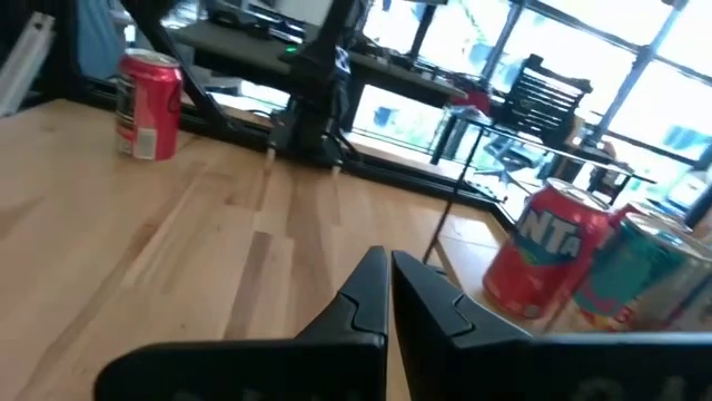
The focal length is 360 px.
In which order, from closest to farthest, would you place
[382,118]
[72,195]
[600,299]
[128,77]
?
[600,299], [72,195], [128,77], [382,118]

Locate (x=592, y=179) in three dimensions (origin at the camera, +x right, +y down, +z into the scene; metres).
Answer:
(2.023, -0.211, 3.186)

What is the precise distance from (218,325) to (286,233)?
0.496 ft

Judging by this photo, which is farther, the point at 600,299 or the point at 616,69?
the point at 616,69

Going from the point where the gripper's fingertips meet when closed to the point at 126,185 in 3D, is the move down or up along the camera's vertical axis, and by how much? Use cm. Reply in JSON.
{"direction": "up", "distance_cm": 3.8}

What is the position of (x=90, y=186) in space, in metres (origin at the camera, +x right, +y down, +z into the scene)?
(-0.282, -0.018, 0.370)

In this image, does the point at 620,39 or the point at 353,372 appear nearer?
the point at 353,372

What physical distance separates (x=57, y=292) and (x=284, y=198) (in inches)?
10.22

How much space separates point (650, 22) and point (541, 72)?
2.554m

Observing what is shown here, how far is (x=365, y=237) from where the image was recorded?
0.462 m

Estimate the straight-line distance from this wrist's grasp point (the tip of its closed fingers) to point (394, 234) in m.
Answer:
0.388

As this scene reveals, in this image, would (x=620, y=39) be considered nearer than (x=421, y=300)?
No

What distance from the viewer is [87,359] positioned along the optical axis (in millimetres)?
225

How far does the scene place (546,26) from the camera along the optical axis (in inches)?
137.96

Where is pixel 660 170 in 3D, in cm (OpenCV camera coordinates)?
(351.4, -38.8, 425.6)

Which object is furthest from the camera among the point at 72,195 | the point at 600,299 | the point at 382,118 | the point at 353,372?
the point at 382,118

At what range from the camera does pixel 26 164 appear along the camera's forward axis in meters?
0.366

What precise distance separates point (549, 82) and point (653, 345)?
248.0cm

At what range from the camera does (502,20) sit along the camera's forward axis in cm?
338.6

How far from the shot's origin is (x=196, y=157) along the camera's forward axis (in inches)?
19.57

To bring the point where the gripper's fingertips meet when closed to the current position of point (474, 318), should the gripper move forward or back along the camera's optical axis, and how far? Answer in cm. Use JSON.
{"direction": "back", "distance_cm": 4.4}

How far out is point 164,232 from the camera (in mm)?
346

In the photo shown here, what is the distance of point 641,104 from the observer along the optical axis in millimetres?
3950

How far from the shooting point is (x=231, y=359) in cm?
3.4

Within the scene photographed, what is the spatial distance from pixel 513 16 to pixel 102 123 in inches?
148.51

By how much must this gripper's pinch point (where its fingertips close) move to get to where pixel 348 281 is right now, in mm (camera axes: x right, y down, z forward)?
(-14, -1, -29)

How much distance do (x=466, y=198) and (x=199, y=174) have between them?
45.6cm
